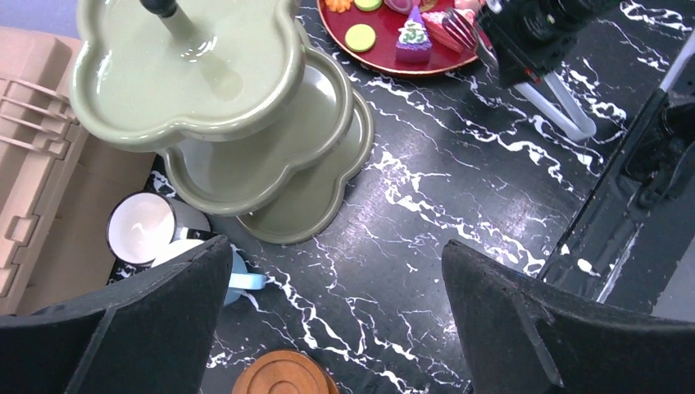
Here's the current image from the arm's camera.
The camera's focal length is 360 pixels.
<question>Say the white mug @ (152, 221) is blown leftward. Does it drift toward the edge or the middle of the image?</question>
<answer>The edge</answer>
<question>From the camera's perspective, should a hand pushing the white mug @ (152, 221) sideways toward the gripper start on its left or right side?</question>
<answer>Left</answer>
